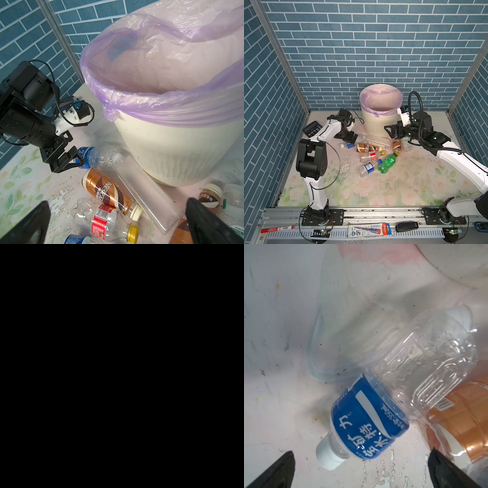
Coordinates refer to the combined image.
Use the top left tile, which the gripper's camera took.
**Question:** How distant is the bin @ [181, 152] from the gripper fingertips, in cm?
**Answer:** 13.3 cm

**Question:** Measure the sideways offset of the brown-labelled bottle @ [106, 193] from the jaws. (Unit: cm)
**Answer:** left 2.2 cm

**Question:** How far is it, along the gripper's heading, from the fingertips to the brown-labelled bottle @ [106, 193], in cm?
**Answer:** 16.9 cm

